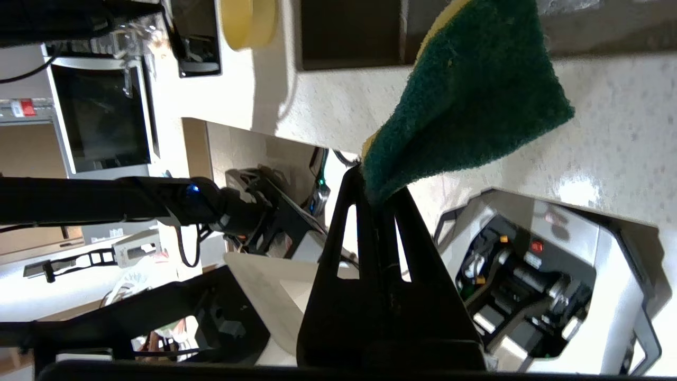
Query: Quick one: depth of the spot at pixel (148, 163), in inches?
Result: Looks like 53.4 inches.
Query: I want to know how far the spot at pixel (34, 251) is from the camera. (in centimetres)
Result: Somewhere near 266.2 centimetres.
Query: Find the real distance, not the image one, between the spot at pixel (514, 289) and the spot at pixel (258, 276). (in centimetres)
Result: Around 83.4 centimetres, point to point.
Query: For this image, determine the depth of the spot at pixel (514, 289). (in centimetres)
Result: Approximately 91.9 centimetres.
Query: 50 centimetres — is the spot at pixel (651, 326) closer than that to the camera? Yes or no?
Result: No.
